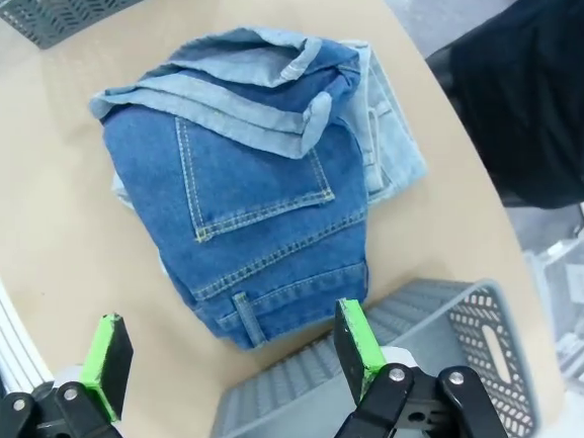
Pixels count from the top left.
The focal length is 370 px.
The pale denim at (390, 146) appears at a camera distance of 0.385 m.
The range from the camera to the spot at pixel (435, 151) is 0.417 m.
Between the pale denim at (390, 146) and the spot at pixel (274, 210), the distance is 0.151 m.
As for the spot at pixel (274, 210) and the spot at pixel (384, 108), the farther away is the spot at pixel (384, 108).
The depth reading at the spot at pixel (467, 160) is 0.423 m.
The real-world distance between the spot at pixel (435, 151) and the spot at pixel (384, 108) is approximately 0.089 m.
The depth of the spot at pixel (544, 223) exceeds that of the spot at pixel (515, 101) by 1.006 m.
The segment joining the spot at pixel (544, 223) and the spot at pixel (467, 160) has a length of 1.387 m.
